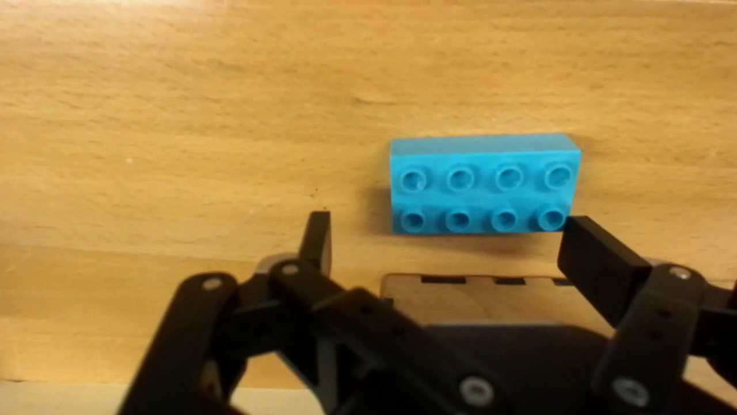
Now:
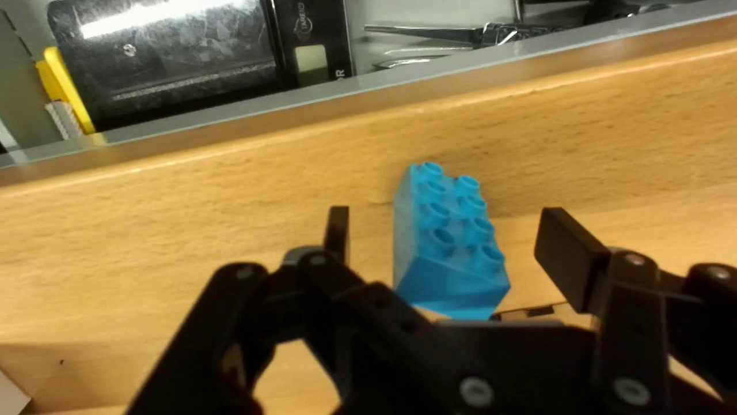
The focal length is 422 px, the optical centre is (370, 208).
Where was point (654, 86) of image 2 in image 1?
[704, 28]
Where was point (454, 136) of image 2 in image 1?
[473, 35]
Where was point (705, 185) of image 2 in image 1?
[720, 165]
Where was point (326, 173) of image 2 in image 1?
[314, 45]
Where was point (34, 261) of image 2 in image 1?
out of view
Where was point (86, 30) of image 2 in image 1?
out of view
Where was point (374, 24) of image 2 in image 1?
out of view
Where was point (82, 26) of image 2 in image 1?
out of view
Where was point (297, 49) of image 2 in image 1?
out of view
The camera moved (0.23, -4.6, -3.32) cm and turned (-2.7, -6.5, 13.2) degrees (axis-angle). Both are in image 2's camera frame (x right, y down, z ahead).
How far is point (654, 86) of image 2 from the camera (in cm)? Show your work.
In image 1: (704, 28)
Lens distortion: small
Without the rotation = (704, 28) rotated by (2.7, 6.5, -13.2) degrees = (739, -103)
Parallax in y = -103 - 86 = -189 px
Pixels from centre = -103 - 208 = -311 px
Depth = (focal length * move down - pixels from centre * move ahead) / parallax = (422 * (-4.6) - (-311) * (-3.32)) / (-189) = (-1941.2 - 1032.52) / (-189) = -2973.72 / (-189) = 15.7 cm
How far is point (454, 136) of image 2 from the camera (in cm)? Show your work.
In image 1: (473, 35)
Lens distortion: small
Without the rotation = (473, 35) rotated by (2.7, 6.5, -13.2) degrees = (480, -20)
Parallax in y = -20 - 136 = -156 px
Pixels from centre = -20 - 208 = -228 px
Depth = (focal length * move down - pixels from centre * move ahead) / parallax = (422 * (-4.6) - (-228) * (-3.32)) / (-156) = (-1941.2 - 756.96) / (-156) = -2698.16 / (-156) = 17.3 cm
